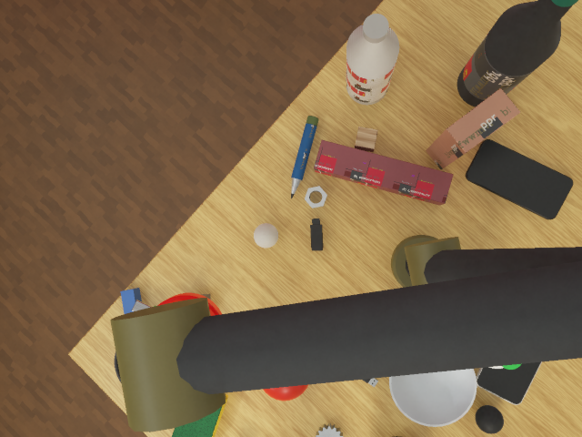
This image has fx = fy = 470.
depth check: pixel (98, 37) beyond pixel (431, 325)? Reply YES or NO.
YES
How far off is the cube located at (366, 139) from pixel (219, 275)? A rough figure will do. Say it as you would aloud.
thirteen inches
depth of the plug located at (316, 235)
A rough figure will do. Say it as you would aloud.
twenty-nine inches
